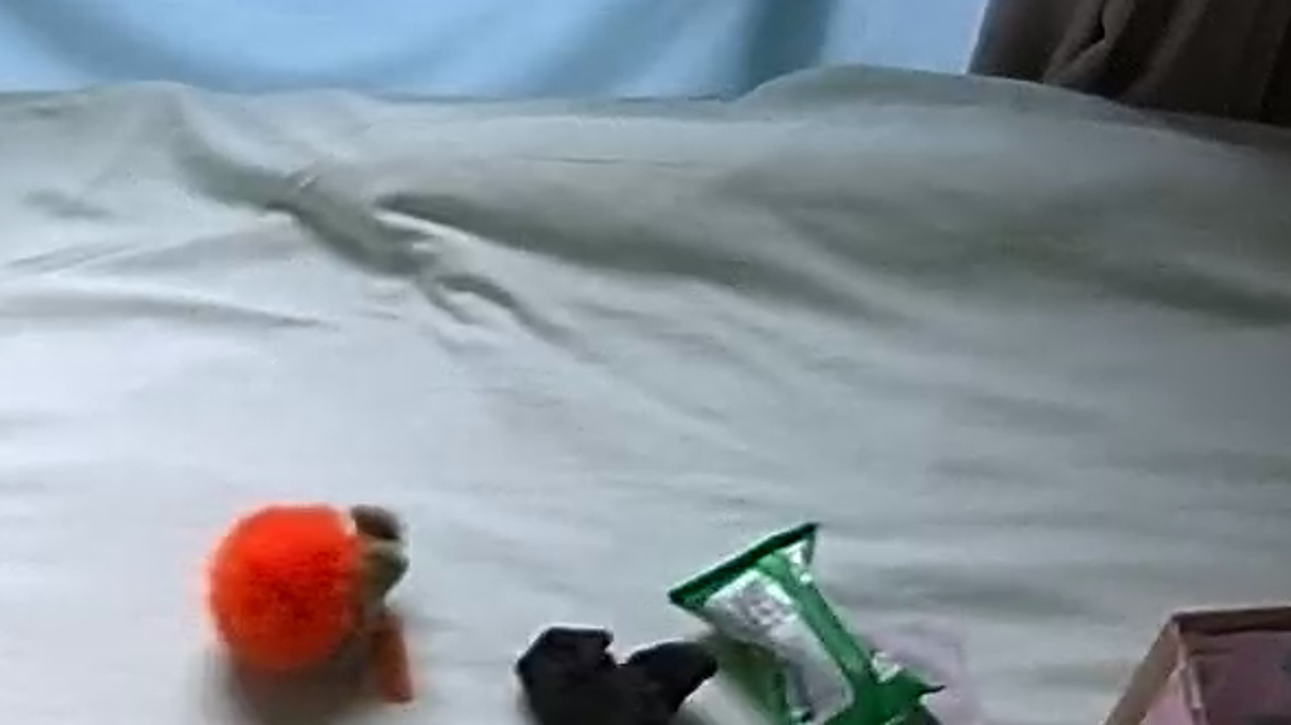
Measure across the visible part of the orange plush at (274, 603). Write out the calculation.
True span ≈ 7.4 cm
Endpoints: (209, 603), (384, 603)
Apparent span = 384 − 209 = 175 px
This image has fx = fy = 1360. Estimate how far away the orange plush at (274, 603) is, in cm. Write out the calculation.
Depth = focal length × true span ÷ apparent span = 1360 × 7.4 ÷ 175 = 57.5 cm
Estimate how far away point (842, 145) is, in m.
0.803
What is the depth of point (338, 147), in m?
0.780
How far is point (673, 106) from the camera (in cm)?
84.5
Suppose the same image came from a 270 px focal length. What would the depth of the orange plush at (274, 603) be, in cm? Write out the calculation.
Depth = focal length × true span ÷ apparent span = 270 × 7.4 ÷ 175 = 11.4 cm
